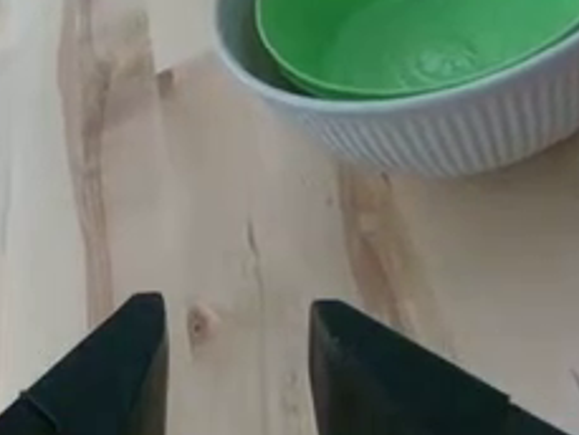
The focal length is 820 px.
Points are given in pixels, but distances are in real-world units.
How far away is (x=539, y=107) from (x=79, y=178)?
23.2 centimetres

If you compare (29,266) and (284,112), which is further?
(29,266)

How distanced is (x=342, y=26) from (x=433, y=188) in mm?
78

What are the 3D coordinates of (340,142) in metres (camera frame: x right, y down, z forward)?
(0.015, -0.024, 0.263)

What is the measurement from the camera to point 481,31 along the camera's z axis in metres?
0.318

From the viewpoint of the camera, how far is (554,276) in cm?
27.4

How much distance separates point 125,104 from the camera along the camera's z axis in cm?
41.8

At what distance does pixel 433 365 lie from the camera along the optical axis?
8.8cm

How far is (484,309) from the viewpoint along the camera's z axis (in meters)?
0.274

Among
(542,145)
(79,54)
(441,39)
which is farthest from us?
(79,54)

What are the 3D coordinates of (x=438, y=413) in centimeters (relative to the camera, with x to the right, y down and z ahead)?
(1.3, 1.7, 7.6)

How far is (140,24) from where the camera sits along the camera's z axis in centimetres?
46.3

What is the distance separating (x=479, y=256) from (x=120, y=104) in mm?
213

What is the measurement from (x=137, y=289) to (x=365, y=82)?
123 mm

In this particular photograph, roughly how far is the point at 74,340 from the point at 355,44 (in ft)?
0.542

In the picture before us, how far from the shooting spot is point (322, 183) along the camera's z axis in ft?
1.096

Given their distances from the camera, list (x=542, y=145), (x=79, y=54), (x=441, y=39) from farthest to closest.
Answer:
(x=79, y=54) > (x=441, y=39) > (x=542, y=145)

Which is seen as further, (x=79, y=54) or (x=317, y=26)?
(x=79, y=54)

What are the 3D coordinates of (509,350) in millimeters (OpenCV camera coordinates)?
(65, 40, 263)

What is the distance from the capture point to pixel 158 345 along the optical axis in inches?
3.59

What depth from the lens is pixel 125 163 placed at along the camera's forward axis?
38.7 centimetres

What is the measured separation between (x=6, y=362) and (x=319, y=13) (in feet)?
0.636

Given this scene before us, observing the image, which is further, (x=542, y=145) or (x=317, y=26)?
(x=317, y=26)
